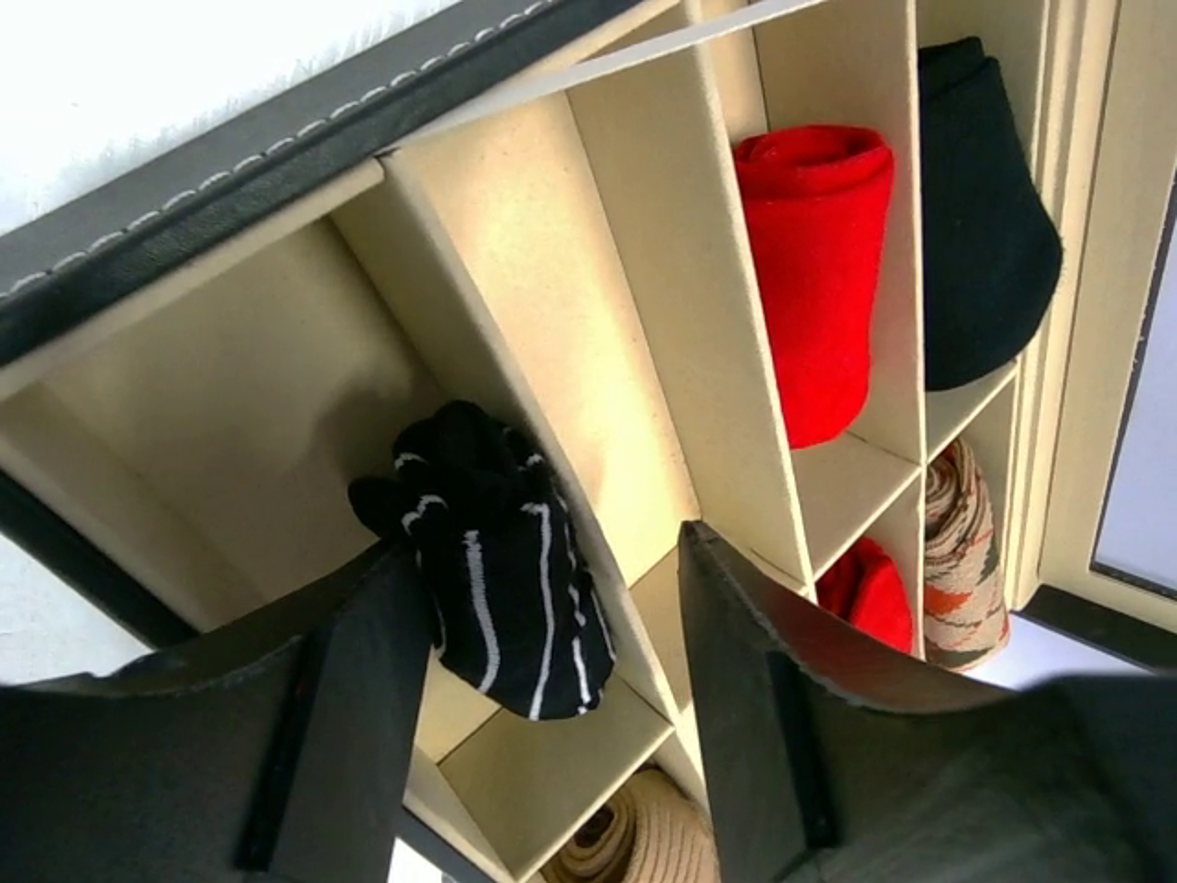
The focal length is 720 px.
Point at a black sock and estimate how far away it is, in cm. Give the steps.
Position in the image: (984, 201)
Edge pixels: (988, 55), (994, 370)
Size in pixels = √((994 − 988)² + (370 − 55)²) = 315 px
Real size ≈ 8.4 cm
Distance = focal length × real size / size in pixels = 720 × 8.4 / 315 = 19.2 cm
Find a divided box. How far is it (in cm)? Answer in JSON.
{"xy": [223, 201], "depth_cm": 8.6}
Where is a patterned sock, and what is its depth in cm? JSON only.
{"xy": [960, 554], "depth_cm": 26.2}
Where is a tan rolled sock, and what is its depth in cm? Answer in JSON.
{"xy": [644, 841], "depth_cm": 23.4}
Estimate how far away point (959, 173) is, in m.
0.19
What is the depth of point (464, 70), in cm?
9.8
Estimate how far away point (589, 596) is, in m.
0.16
